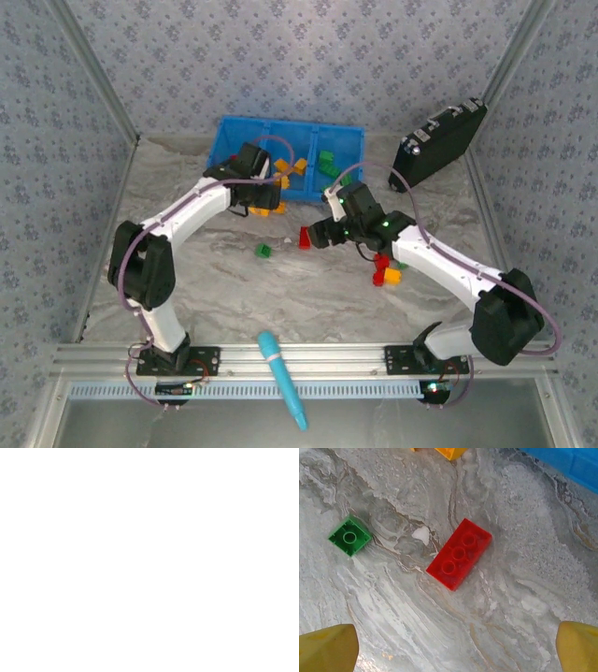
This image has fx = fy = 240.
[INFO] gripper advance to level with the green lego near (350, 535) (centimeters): 17.3
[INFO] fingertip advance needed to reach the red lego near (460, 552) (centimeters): 13.5
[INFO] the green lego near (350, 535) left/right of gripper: left
